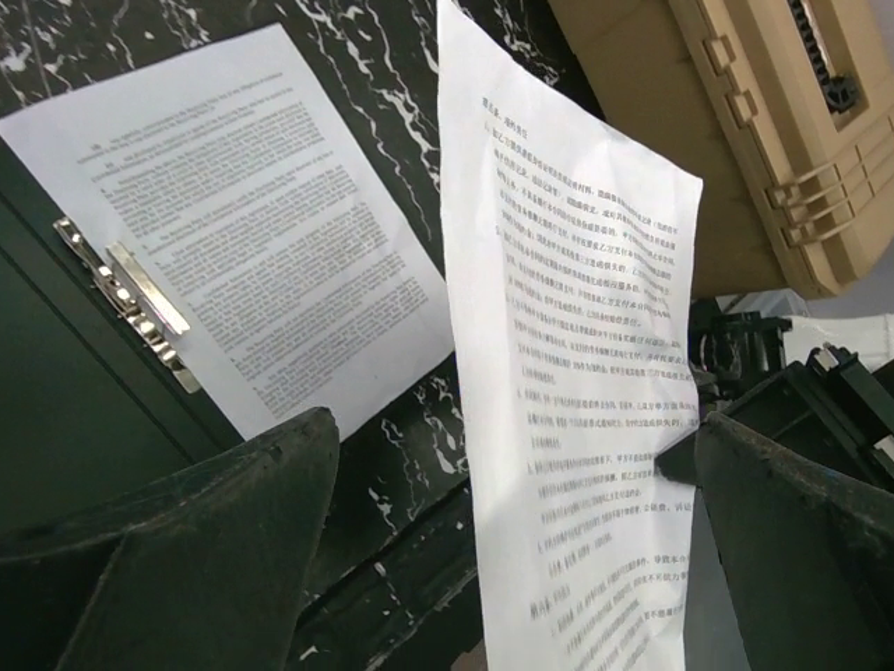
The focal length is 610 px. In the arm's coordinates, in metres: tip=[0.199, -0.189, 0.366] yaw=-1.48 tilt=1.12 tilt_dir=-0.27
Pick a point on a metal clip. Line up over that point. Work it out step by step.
Metal clip: pixel (122, 297)
Where the gripper would land: (231, 415)
Gap right in the image ≈ -0.072 m
Gap up in the image ≈ 0.078 m
Image right, in the arm's axes = (cos(yaw), sin(yaw)) = (cos(-1.48), sin(-1.48)) = (0.091, -0.996)
Image up, in the arm's axes = (-sin(yaw), cos(yaw)) = (0.996, 0.091)
Move = gap right × image right + gap up × image up = -0.072 × (0.091, -0.996) + 0.078 × (0.996, 0.091) = (0.071, 0.079) m
Target = tip + move = (0.199, -0.189) + (0.071, 0.079) = (0.270, -0.110) m
Length of the move = √(0.071² + 0.079²) = 0.106 m
Lined up before moving (within 0.02 m)? 0.106 ≥ 0.02, so no
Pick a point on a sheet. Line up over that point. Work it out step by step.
Sheet: pixel (196, 157)
Where the gripper would land: (231, 415)
Gap right in the image ≈ -0.035 m
Gap up in the image ≈ 0.185 m
Image right, in the arm's axes = (cos(yaw), sin(yaw)) = (cos(-1.48), sin(-1.48)) = (0.091, -0.996)
Image up, in the arm's axes = (-sin(yaw), cos(yaw)) = (0.996, 0.091)
Move = gap right × image right + gap up × image up = -0.035 × (0.091, -0.996) + 0.185 × (0.996, 0.091) = (0.181, 0.052) m
Target = tip + move = (0.199, -0.189) + (0.181, 0.052) = (0.380, -0.137) m
Length of the move = √(0.181² + 0.052²) = 0.188 m
Lined up before moving (within 0.02 m)? 0.188 ≥ 0.02, so no
